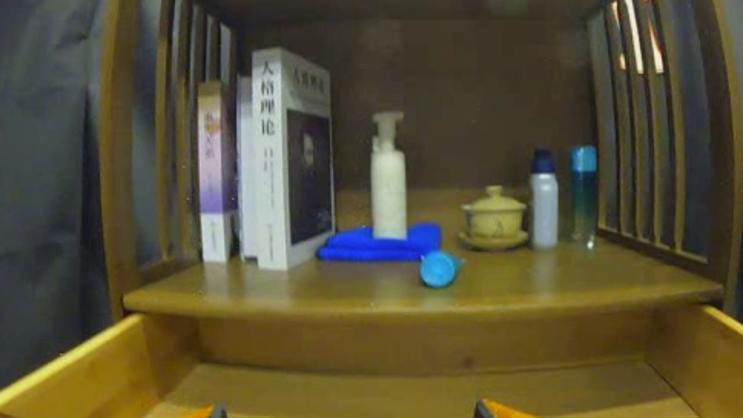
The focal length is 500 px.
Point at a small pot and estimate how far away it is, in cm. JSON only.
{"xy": [490, 212], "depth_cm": 57.8}
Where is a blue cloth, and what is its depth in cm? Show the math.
Position in the image: (353, 246)
Edge pixels: (326, 242), (439, 242)
Apparent size = 439 - 326 = 113 px
Physical size ≈ 13.2 cm
Distance = focal length · physical size / apparent size = 500 · 13.2 / 113 = 58.4 cm
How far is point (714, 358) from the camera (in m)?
0.31
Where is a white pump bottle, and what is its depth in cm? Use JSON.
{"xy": [387, 162], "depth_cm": 61.4}
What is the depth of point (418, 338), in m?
0.46
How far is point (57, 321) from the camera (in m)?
0.91
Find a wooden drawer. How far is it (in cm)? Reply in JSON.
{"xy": [688, 404], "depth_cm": 33.2}
